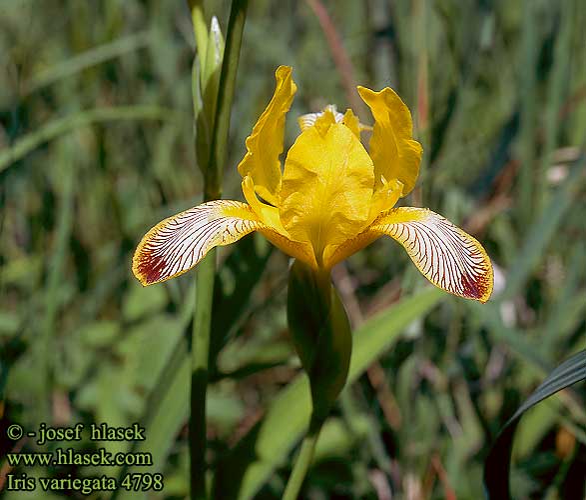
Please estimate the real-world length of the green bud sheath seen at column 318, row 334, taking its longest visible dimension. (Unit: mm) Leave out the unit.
32

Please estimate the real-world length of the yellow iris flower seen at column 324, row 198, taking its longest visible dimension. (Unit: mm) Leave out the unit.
65

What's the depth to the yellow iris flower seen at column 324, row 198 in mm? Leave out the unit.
224

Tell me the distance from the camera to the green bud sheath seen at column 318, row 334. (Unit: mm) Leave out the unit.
233

